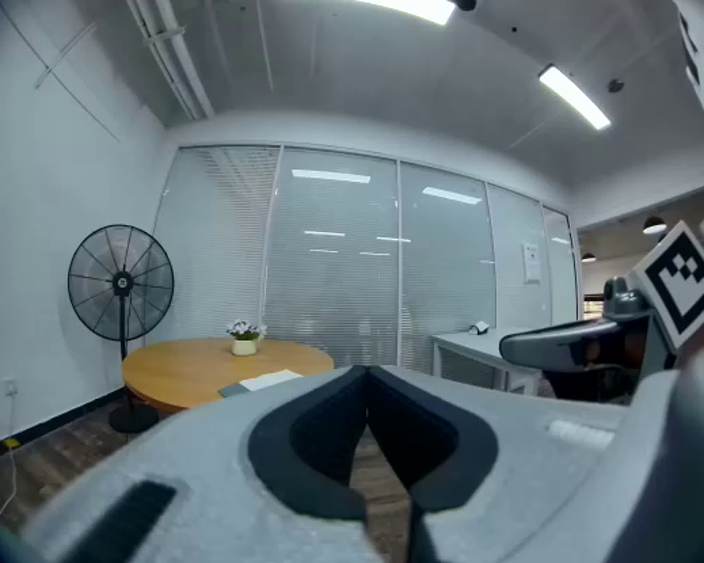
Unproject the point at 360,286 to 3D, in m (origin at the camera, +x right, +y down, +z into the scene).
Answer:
(0.065, 0.044, 1.645)

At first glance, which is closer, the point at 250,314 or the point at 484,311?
the point at 250,314

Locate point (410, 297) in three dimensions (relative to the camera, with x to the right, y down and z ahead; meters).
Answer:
(0.496, 0.143, 1.703)

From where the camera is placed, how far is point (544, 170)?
2.256m

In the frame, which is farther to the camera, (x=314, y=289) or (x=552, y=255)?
(x=552, y=255)

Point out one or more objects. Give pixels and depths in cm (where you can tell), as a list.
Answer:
- notebook [266,381]
- fan [120,282]
- small flower pot [243,345]: 97.9 cm

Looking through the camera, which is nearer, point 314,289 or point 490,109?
point 314,289

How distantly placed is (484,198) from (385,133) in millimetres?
1319

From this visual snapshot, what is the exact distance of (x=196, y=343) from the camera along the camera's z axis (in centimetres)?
103.2

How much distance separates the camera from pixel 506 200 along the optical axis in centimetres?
198.7

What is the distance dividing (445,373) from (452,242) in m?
1.230

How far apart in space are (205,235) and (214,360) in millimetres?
1128

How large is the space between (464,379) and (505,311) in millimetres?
850

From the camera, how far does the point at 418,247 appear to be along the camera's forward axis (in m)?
1.750

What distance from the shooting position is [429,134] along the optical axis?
1894 millimetres

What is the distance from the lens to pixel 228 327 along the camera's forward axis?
3.236 feet

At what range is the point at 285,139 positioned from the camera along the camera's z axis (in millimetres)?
1633

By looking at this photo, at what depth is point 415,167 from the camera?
5.981 feet
